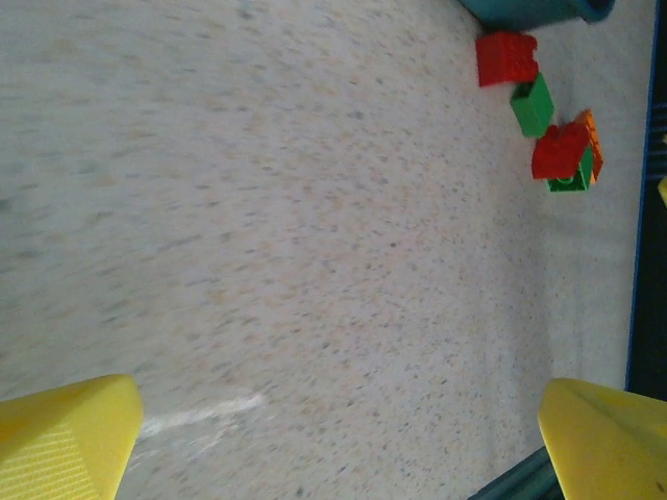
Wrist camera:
camera to the point at (604, 472) distance pls
Measure in mm. Leave out the unit. 72
Where along the depth axis is the point at (478, 274), counting from the camera (mm)? Leave out the unit. 299
depth of the point at (436, 281)
Measure in mm. Leave out the unit. 264
Distance, the point at (87, 434) to the point at (271, 65) (mm)? Leave out the unit. 153
Find the depth of the point at (271, 65). Measure in mm. Leave out the unit. 175
